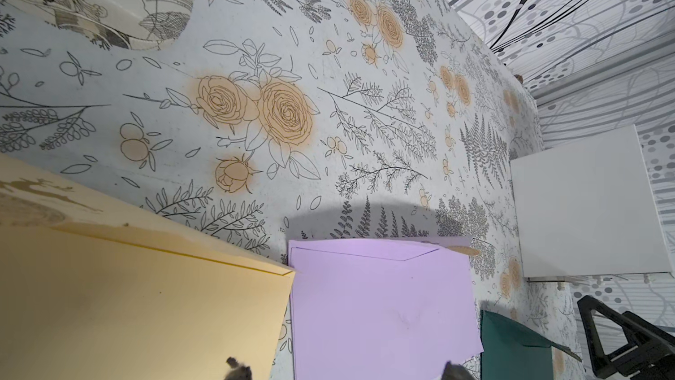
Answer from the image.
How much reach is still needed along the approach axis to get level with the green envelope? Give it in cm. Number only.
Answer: 19.1
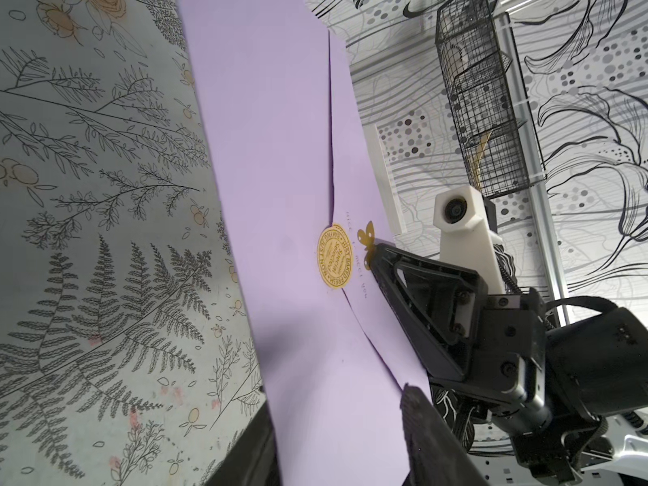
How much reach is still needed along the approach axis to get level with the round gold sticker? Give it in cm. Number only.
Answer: 4.7
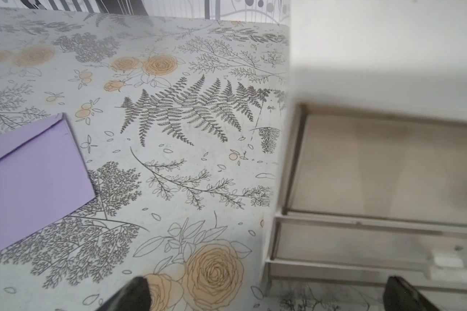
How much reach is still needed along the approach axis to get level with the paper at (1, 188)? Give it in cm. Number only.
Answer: 9.1
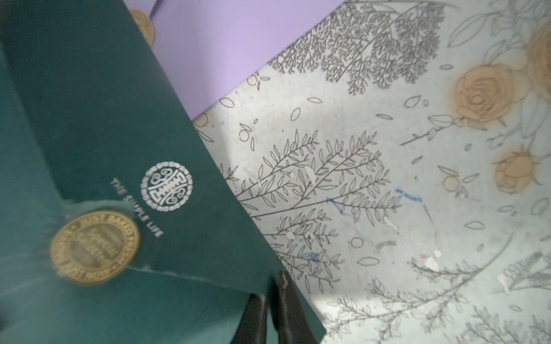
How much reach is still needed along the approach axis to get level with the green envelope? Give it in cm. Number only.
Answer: 1.8
